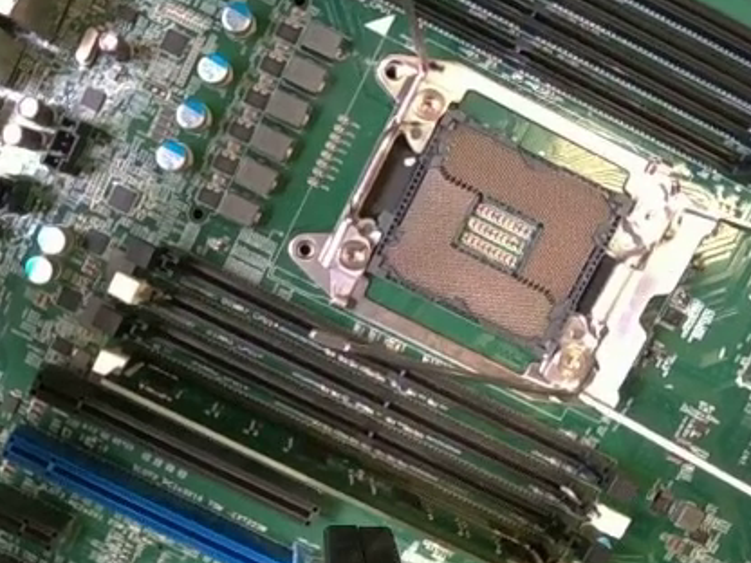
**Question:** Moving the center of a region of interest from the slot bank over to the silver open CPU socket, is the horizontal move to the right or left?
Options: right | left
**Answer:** right

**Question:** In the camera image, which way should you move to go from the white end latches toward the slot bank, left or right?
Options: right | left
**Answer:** left

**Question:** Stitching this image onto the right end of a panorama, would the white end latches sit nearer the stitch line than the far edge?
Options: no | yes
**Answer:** no

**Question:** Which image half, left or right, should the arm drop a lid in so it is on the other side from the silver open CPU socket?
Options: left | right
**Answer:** left

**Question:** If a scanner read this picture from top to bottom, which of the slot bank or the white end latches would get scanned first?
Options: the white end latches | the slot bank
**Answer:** the slot bank

